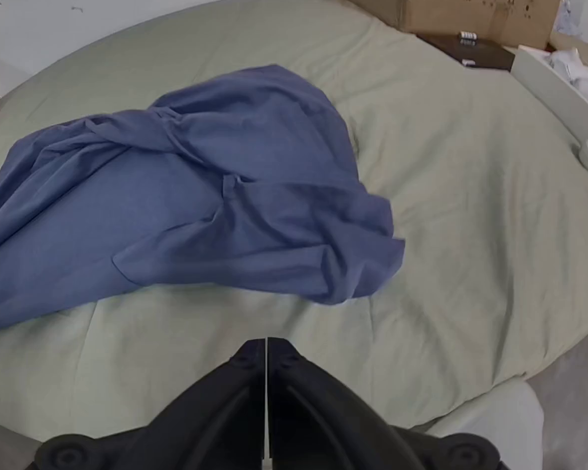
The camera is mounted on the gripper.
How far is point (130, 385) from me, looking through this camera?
approximately 16.2 centimeters
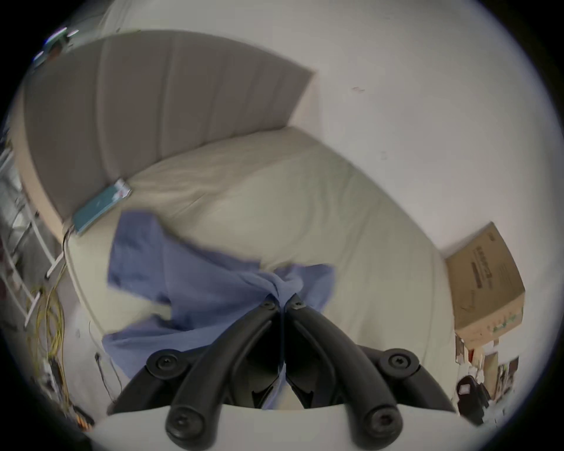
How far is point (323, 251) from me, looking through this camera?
approximately 41.2 centimeters
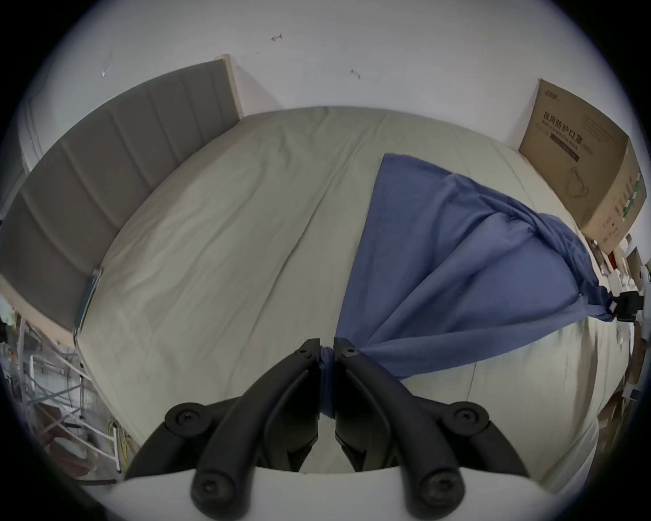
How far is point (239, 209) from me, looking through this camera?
approximately 29.2 centimeters
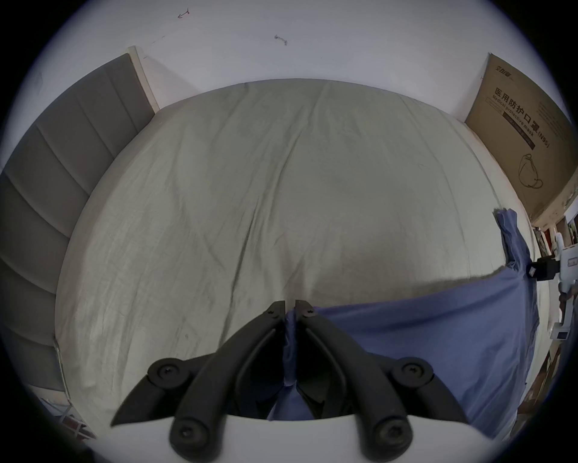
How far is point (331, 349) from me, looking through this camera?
approximately 6.0 centimeters
